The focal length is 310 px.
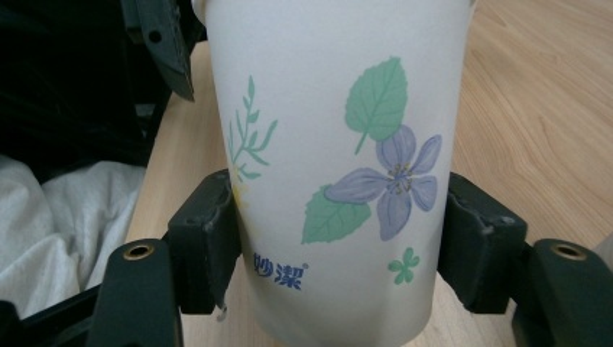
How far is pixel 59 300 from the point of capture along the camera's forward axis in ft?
0.639

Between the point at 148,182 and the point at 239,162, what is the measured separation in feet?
0.809

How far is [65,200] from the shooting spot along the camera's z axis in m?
0.283

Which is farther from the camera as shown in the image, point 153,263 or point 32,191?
point 32,191

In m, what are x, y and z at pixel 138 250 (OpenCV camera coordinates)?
(-0.036, 0.017, 0.067)

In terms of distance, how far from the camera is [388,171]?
0.210ft

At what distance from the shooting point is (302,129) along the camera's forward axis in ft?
0.200

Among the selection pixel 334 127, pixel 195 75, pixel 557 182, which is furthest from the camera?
pixel 195 75

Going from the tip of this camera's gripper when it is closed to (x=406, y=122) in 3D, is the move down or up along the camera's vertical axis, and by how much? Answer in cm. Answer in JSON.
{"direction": "up", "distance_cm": 1.8}

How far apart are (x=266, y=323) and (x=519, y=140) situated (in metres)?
0.250

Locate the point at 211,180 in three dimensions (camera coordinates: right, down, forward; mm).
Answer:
(-27, 2, 89)

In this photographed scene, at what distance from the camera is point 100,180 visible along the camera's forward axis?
0.297 metres

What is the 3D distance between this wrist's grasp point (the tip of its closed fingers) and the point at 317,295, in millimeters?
43

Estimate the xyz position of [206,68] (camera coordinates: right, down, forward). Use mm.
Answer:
(-126, -135, 399)

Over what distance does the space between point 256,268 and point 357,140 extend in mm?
44

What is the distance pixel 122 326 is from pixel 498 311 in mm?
78

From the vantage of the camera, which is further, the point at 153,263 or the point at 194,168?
the point at 194,168

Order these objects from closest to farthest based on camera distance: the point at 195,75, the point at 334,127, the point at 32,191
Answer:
the point at 334,127, the point at 32,191, the point at 195,75

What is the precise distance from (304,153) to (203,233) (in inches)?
1.07

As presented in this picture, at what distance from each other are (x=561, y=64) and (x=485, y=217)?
330 millimetres

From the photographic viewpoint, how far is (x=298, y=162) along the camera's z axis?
6.4 centimetres

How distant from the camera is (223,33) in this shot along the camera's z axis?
63mm

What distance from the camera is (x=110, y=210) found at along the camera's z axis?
0.272 meters

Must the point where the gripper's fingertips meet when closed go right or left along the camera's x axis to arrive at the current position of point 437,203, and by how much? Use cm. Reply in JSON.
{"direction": "right", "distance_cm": 2.2}

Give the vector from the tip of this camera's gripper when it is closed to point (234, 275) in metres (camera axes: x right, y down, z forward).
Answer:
(-0.056, 0.060, 0.098)

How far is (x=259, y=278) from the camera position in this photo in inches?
3.27

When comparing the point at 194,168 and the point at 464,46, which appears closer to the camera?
the point at 464,46
